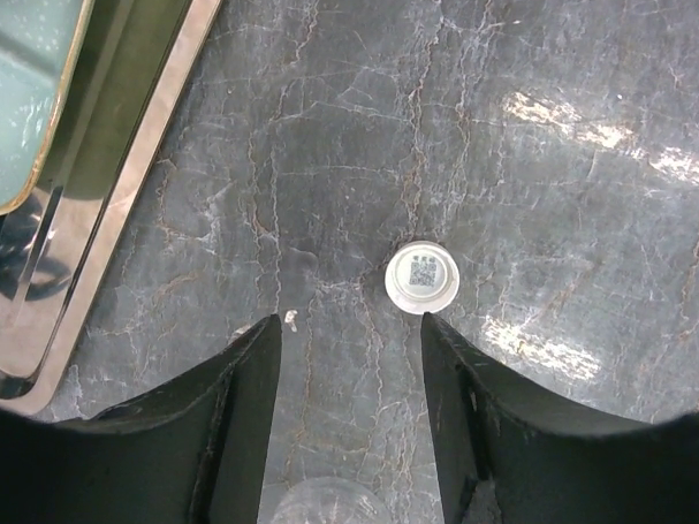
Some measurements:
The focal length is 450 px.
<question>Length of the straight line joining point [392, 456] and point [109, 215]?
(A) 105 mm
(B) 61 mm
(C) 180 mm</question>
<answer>C</answer>
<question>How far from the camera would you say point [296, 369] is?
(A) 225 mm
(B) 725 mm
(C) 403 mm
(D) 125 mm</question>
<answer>A</answer>
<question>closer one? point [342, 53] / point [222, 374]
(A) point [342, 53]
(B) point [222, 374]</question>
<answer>B</answer>
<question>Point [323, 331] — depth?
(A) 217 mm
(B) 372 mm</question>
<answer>A</answer>
